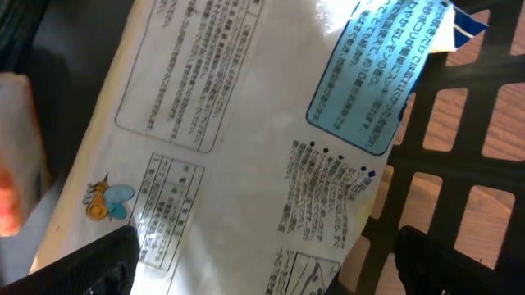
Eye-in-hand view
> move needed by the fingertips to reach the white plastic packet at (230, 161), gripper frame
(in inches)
Seen from the gripper's frame, the fingertips reach the white plastic packet at (230, 161) by moving 0.5 in left, 0.7 in up and 1.1 in forward.
